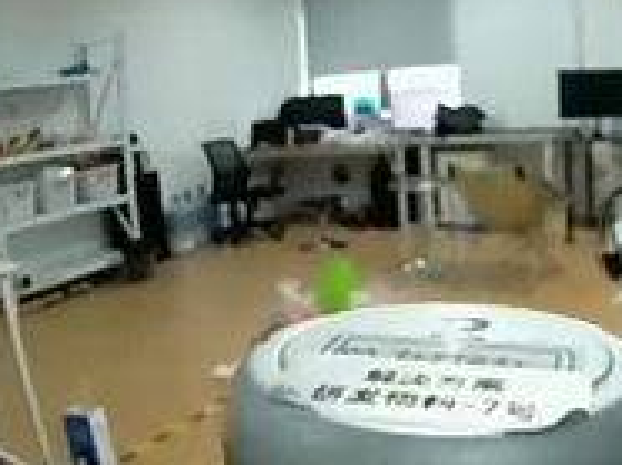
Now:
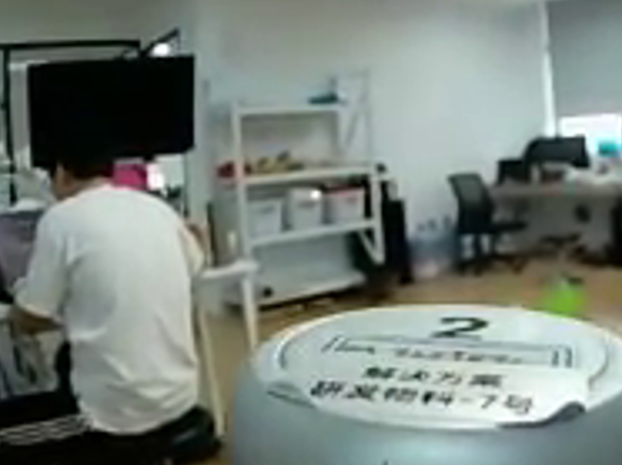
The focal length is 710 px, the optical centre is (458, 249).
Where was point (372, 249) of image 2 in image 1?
[128, 225]
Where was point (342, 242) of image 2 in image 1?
[97, 221]
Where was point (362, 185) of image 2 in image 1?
[116, 159]
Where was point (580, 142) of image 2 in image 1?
[336, 101]
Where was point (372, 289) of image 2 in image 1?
[131, 268]
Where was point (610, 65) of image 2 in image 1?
[367, 21]
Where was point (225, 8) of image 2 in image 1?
out of view
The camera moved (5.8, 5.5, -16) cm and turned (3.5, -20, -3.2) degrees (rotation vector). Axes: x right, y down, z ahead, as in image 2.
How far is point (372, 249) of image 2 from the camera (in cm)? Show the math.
Same point in image 1: (128, 225)
Lens distortion: too large to triangulate
Depth by eye ≈ 538.7 cm
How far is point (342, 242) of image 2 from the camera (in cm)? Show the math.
Same point in image 1: (97, 221)
Lens distortion: too large to triangulate
Depth by eye ≈ 532.5 cm
